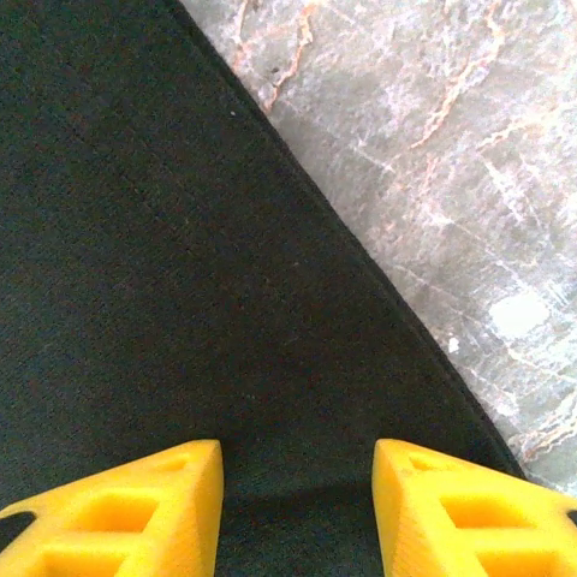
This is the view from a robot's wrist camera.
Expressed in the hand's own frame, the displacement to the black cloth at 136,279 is 0.031 meters to the left, 0.035 meters up and 0.011 meters forward.
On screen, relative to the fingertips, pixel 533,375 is higher.
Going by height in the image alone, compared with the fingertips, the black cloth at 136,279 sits higher.
